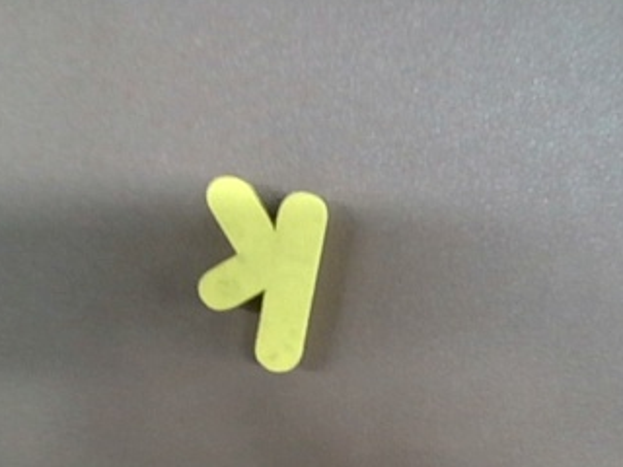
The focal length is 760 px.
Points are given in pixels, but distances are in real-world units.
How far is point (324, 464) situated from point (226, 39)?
0.082 metres

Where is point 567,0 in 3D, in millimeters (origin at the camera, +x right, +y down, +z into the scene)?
(47, -42, 139)

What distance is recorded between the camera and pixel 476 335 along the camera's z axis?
142 mm

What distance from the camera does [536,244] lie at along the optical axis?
14.1 centimetres

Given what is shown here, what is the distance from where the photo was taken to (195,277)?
0.477ft

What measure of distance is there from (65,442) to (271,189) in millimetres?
65

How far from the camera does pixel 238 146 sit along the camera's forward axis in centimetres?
14.4

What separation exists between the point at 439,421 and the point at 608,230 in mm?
49

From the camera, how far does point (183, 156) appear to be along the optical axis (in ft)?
0.474

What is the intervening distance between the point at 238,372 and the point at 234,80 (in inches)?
2.16

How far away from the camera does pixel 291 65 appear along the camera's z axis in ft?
0.467

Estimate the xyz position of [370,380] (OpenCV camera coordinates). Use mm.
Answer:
(12, 29, 144)

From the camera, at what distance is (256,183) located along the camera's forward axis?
0.472ft

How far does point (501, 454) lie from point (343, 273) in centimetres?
4.8

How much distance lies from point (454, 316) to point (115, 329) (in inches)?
2.57

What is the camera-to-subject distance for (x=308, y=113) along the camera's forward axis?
0.468ft

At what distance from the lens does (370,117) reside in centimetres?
14.2

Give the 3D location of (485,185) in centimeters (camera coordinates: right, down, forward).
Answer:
(3.3, -0.9, 14.1)
